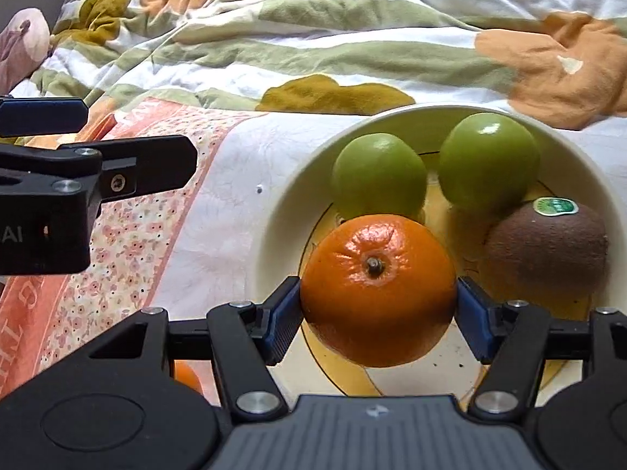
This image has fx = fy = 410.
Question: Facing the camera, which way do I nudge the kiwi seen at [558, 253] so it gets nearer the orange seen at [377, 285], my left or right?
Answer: Right

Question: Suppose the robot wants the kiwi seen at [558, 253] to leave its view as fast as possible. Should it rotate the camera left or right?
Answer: Left

